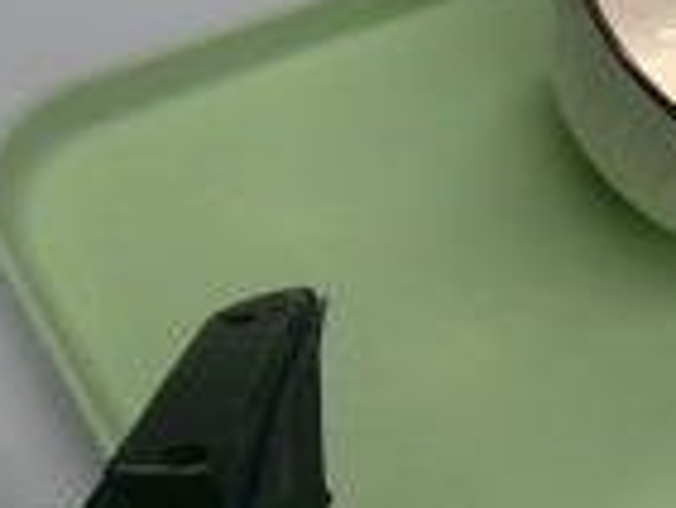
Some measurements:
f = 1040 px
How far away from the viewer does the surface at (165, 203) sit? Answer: Estimated at 31.8 cm.
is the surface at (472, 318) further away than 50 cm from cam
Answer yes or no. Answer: no
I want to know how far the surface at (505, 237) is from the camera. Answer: I'd say 33.1 cm.
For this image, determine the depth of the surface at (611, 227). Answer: Somewhere near 33.8 cm.
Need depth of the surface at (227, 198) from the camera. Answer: Close to 32.3 cm.
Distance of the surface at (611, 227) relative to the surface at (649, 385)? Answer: My estimate is 5.5 cm.
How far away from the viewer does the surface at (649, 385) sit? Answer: I'd estimate 31.6 cm.
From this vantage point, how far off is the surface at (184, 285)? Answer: About 30.7 cm.
